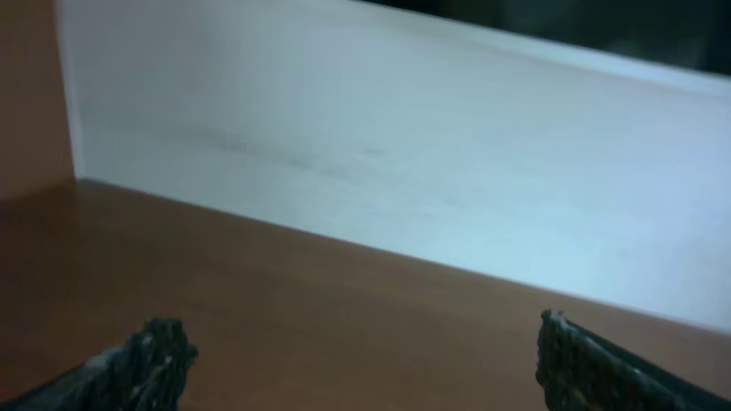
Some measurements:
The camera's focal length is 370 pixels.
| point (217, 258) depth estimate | 51.7 centimetres |
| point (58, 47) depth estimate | 59.8 centimetres |
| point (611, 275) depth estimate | 62.5 centimetres |
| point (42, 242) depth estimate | 46.6 centimetres |
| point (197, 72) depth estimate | 59.7 centimetres |
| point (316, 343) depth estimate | 40.7 centimetres |
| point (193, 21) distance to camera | 57.2 centimetres |
